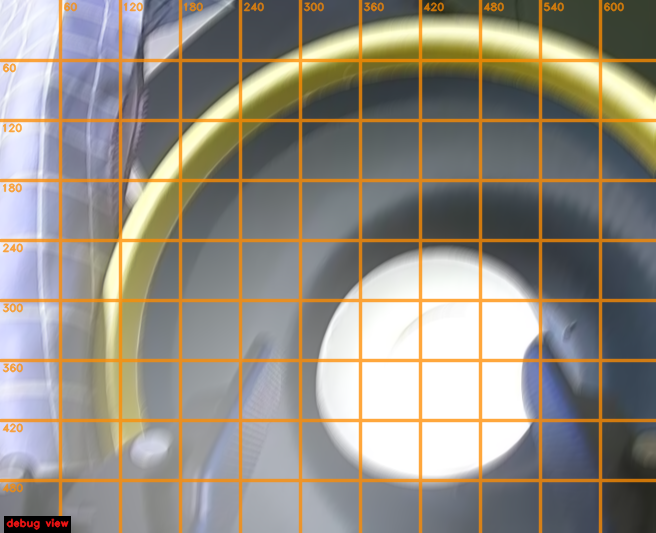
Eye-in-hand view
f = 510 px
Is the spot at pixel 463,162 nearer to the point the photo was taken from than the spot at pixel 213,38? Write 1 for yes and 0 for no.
1
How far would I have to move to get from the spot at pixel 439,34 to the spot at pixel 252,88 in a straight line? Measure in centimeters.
Best guess: 7.7 cm.
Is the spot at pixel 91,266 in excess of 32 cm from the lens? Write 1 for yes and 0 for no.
0
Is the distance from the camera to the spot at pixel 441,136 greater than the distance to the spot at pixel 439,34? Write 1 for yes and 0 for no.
1
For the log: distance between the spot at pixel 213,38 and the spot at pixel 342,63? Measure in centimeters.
Best guess: 121.3 cm.
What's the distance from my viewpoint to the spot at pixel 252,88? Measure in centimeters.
I'd say 19.5 cm.
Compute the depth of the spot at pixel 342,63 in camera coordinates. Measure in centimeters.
It's roughly 18.5 cm from the lens.
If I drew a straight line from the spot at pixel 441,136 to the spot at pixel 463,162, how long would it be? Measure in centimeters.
It's about 1.4 cm.
